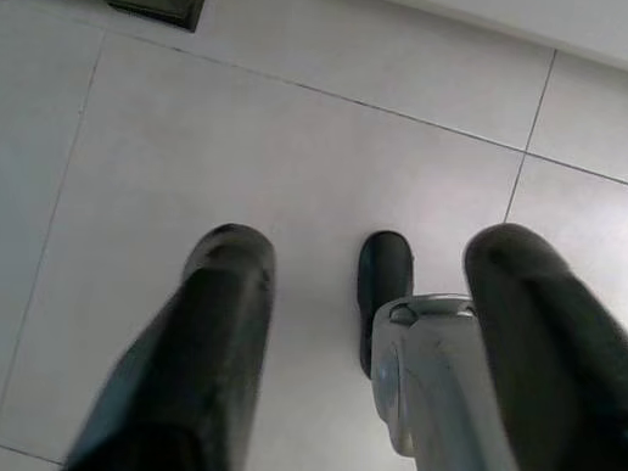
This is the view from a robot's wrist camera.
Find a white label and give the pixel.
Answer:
no white label in this image
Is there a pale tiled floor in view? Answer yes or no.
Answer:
yes
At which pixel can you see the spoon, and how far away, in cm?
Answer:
spoon not found
